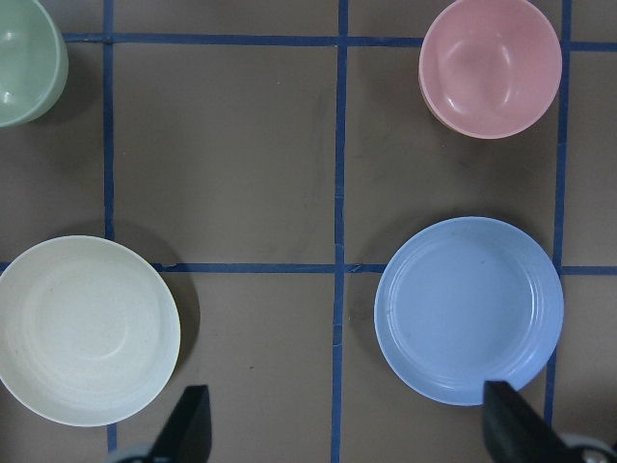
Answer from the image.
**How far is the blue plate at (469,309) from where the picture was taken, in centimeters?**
48.4 cm

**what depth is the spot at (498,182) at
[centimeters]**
48.0 cm

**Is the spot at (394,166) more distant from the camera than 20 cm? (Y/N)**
Y

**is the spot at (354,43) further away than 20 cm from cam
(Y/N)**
Y

